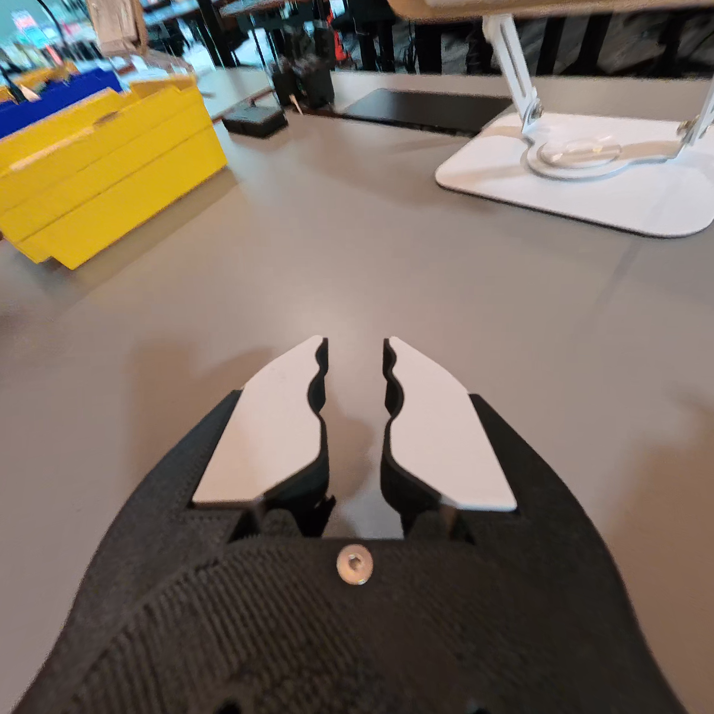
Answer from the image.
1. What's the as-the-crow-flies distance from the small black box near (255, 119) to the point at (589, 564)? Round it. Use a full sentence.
The distance separating the small black box near (255, 119) and the point at (589, 564) is roughly 0.65 m.
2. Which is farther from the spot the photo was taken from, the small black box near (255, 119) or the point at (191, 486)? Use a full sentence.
Looking at the small black box near (255, 119) and the point at (191, 486), the one further back is the small black box near (255, 119).
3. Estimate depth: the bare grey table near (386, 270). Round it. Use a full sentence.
From the lens, the bare grey table near (386, 270) is about 0.26 m away.
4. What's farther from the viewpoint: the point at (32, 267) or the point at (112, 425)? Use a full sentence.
Between the point at (32, 267) and the point at (112, 425), the object deeper in the scene is the point at (32, 267).
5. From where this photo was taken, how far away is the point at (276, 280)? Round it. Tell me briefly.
The point at (276, 280) sits 0.28 m from the camera.
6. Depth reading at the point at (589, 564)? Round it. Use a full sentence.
Seen from the camera, the point at (589, 564) lies at a depth of 0.05 m.
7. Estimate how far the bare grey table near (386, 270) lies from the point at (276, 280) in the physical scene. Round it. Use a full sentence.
distance from the point at (276, 280) to the bare grey table near (386, 270) is roughly 0.10 m
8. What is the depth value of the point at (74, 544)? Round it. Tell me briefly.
The point at (74, 544) sits 0.18 m from the camera.
